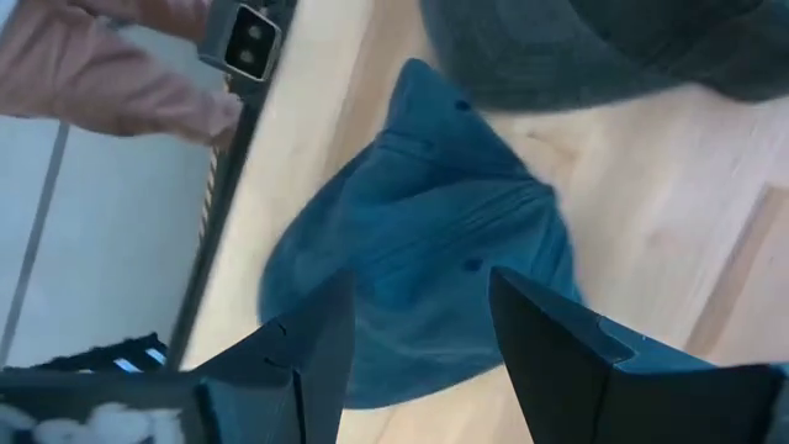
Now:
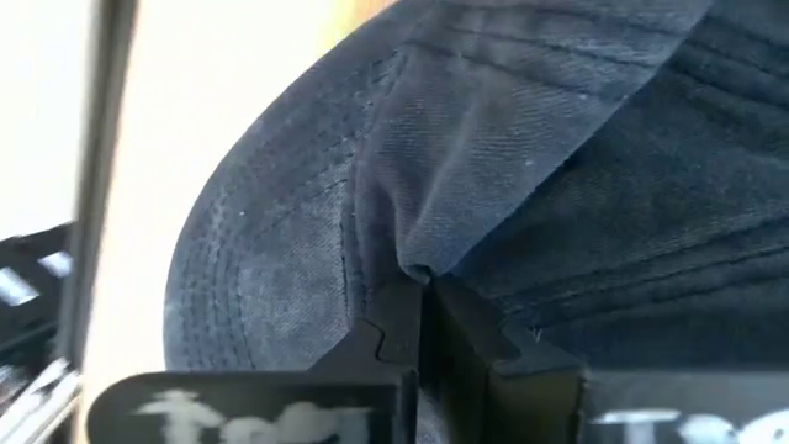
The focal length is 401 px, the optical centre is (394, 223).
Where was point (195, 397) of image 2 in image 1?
on the gripper
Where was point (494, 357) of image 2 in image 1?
on the gripper
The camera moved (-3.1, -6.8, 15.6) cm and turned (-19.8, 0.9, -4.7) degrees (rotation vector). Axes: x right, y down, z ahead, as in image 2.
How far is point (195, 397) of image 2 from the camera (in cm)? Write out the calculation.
Same point in image 1: it moves with the camera, so can't triangulate
Depth: about 3.3 cm
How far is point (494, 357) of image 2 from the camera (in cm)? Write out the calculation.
Same point in image 1: it moves with the camera, so can't triangulate
Depth: about 6.2 cm
